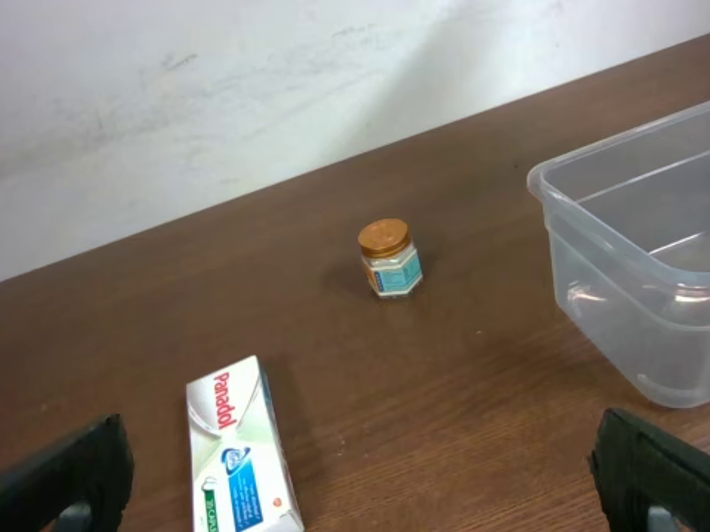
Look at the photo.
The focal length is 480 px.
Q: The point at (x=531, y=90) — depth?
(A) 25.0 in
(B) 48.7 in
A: A
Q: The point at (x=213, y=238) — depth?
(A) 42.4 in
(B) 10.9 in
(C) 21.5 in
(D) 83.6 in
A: C
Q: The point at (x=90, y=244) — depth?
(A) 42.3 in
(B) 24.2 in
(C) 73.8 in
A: B
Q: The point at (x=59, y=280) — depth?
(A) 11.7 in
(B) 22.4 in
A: B
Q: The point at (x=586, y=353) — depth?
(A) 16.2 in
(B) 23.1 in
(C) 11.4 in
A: C
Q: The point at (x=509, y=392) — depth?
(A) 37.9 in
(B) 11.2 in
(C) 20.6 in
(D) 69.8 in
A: B
